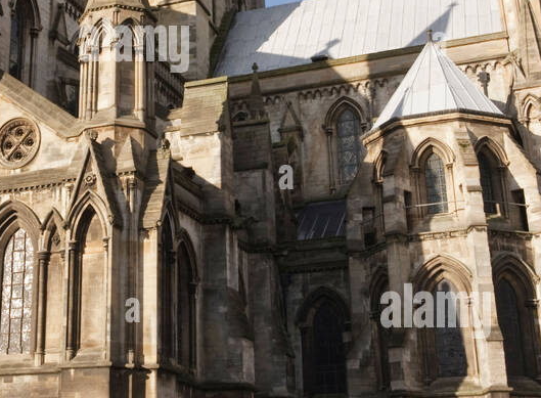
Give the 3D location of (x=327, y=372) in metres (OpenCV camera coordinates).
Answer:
(1.49, 4.69, 27.76)

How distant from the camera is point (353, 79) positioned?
3416 cm

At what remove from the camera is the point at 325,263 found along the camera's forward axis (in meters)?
28.0

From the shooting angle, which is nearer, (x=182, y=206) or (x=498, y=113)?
(x=182, y=206)

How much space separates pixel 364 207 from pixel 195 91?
566 cm

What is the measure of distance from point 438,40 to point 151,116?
15.3 meters

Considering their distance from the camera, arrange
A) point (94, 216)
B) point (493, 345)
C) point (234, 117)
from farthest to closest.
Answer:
point (234, 117) → point (493, 345) → point (94, 216)

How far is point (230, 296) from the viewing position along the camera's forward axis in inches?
971

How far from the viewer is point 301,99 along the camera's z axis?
34.7m

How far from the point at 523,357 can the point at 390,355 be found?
3.36 metres

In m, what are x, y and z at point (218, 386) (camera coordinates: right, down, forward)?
(-1.27, 4.42, 23.87)

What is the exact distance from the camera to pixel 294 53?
125 ft

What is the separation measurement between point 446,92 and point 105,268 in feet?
39.7

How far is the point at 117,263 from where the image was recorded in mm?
20330

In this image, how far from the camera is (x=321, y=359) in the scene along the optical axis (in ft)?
91.6

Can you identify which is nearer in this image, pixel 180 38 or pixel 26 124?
pixel 26 124

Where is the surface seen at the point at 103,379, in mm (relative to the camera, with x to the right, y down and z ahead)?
(-3327, 3582, 19680)

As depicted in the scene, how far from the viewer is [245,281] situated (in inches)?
1053

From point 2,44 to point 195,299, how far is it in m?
8.52

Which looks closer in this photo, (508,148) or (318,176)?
(508,148)

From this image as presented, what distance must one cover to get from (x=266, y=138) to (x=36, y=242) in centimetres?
884

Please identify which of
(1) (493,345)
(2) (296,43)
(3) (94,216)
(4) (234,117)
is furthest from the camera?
(2) (296,43)

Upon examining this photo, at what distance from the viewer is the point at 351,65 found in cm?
3433
